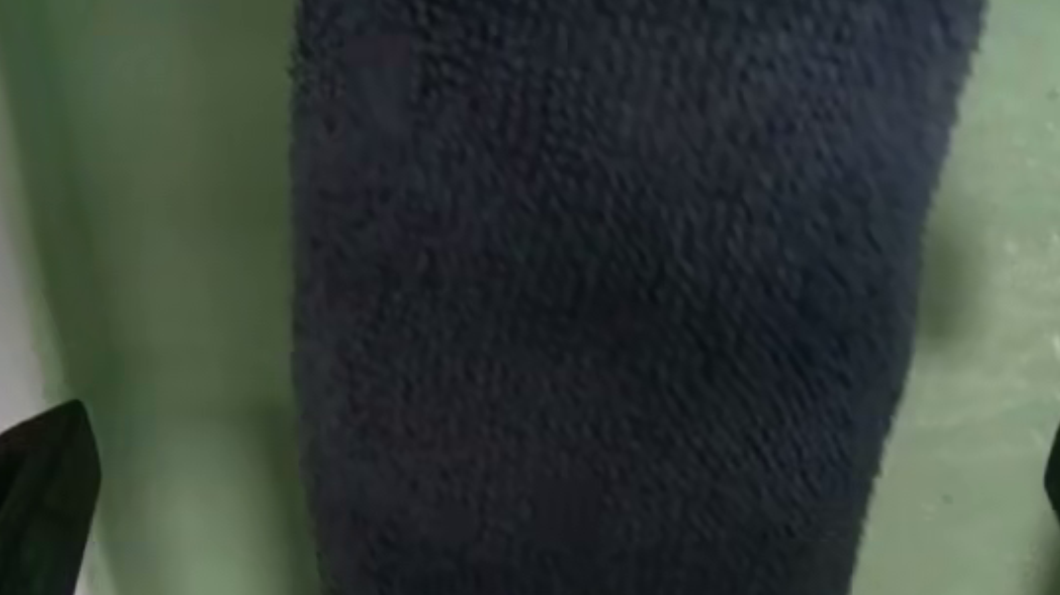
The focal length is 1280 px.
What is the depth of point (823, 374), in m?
0.10
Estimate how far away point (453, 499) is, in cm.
10.4
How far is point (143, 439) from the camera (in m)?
0.15
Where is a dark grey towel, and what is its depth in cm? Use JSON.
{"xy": [635, 56], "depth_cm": 8.5}
